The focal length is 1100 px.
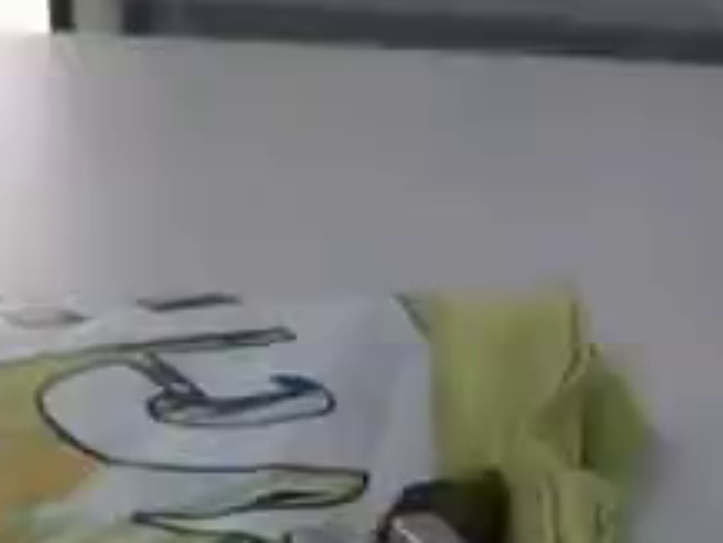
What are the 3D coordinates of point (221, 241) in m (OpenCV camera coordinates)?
(-0.043, -0.010, 0.383)

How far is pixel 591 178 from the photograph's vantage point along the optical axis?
1.472ft

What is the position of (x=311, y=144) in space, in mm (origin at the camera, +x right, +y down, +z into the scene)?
(-18, -53, 474)

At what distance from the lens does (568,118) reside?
52.5 cm

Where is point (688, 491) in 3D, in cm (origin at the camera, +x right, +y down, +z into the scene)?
(7.8, 5.3, 25.6)

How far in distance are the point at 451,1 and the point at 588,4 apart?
0.482 feet

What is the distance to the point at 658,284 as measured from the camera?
360 mm

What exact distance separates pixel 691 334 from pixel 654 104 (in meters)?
0.252

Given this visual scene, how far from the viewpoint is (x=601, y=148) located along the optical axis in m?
0.485

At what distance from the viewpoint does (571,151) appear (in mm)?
479

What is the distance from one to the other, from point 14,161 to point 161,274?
0.115 m

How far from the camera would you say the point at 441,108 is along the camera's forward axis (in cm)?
53.2

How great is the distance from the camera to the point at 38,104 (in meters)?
0.506

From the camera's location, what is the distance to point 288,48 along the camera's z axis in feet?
1.996

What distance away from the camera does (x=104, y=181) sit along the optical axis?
430 millimetres
